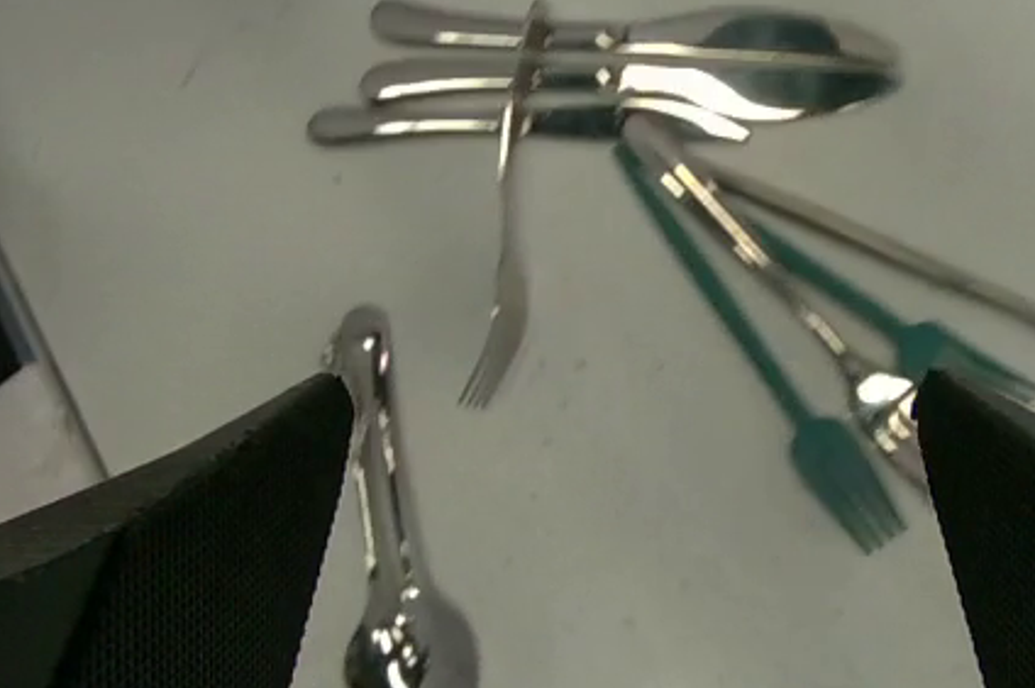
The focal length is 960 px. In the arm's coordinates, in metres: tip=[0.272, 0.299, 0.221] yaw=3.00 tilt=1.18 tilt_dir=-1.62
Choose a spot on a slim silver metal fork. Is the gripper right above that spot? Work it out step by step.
Slim silver metal fork: pixel (508, 318)
Going straight down, the gripper lands at: (757, 473)
Offset right in the picture ≈ -0.094 m
Offset up in the picture ≈ 0.059 m
Picture right, in the arm's axes = (cos(yaw), sin(yaw)) = (cos(3.00), sin(3.00)) = (-0.990, 0.141)
Picture up, in the arm's axes = (-sin(yaw), cos(yaw)) = (-0.141, -0.990)
Move = offset right · picture right + offset up · picture up = -0.094 · (-0.990, 0.141) + 0.059 · (-0.141, -0.990) = (0.085, -0.072) m
Goal = tip + move = (0.272, 0.299) + (0.085, -0.072) = (0.357, 0.227) m
Distance to move = √(0.085² + (-0.072)²) = 0.111 m
Lined up (within 0.02 m)? 0.111 ≥ 0.02, so no
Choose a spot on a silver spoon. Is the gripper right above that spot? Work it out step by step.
Silver spoon: pixel (411, 669)
Going straight down, the gripper lands at: (757, 473)
Offset right in the picture ≈ -0.125 m
Offset up in the picture ≈ -0.069 m
Picture right, in the arm's axes = (cos(yaw), sin(yaw)) = (cos(3.00), sin(3.00)) = (-0.990, 0.141)
Picture up, in the arm's axes = (-sin(yaw), cos(yaw)) = (-0.141, -0.990)
Move = offset right · picture right + offset up · picture up = -0.125 · (-0.990, 0.141) + (-0.069) · (-0.141, -0.990) = (0.133, 0.051) m
Goal = tip + move = (0.272, 0.299) + (0.133, 0.051) = (0.405, 0.350) m
Distance to move = √(0.133² + 0.051²) = 0.142 m
Lined up (within 0.02 m)? 0.142 ≥ 0.02, so no
